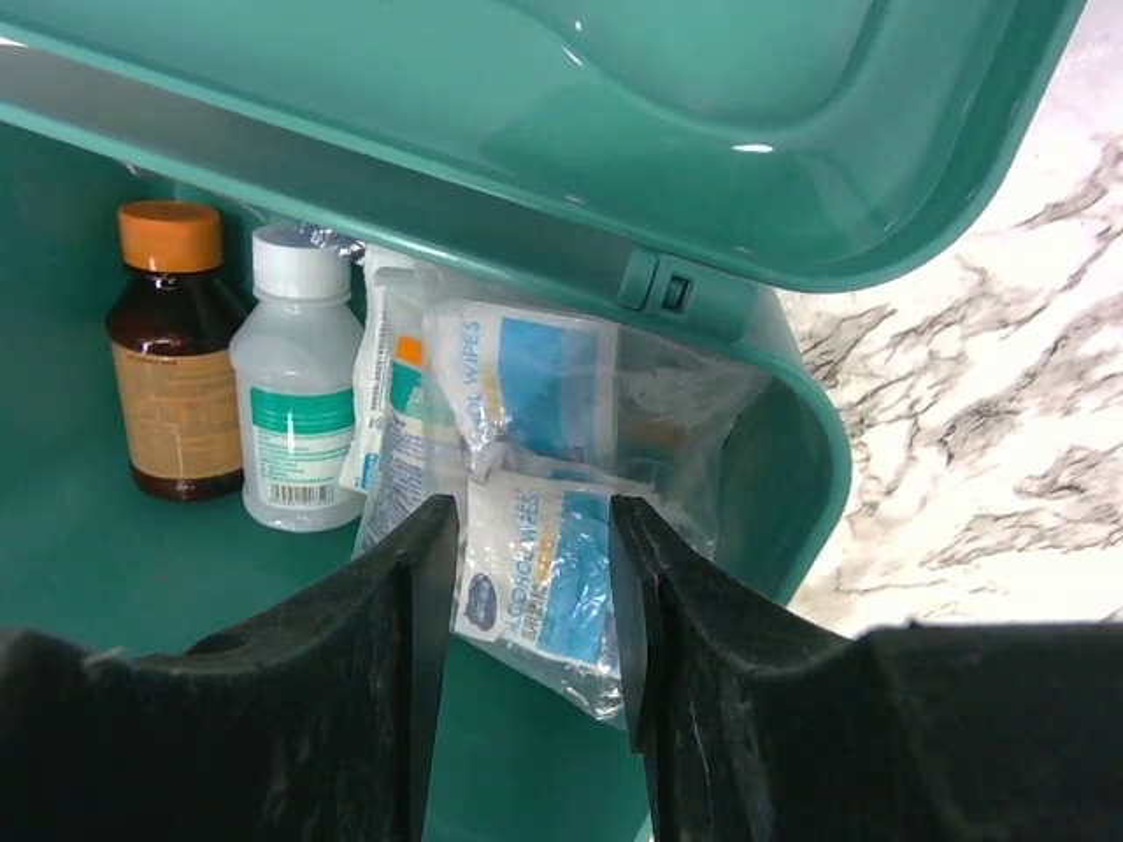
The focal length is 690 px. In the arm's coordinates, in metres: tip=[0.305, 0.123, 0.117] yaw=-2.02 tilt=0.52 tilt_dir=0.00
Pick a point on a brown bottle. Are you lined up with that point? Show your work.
Brown bottle: at (172, 320)
Where the gripper would land: (550, 475)
Offset right in the picture ≈ -0.135 m
Offset up in the picture ≈ 0.018 m
Picture right, in the arm's axes = (cos(yaw), sin(yaw)) = (cos(-2.02), sin(-2.02)) = (-0.434, -0.901)
Picture up, in the arm's axes = (-sin(yaw), cos(yaw)) = (0.901, -0.434)
Move = offset right × picture right + offset up × picture up = -0.135 × (-0.434, -0.901) + 0.018 × (0.901, -0.434) = (0.075, 0.114) m
Target = tip + move = (0.305, 0.123) + (0.075, 0.114) = (0.380, 0.237) m
Distance to move = √(0.075² + 0.114²) = 0.136 m
Lined up (within 0.02 m)? 0.136 ≥ 0.02, so no
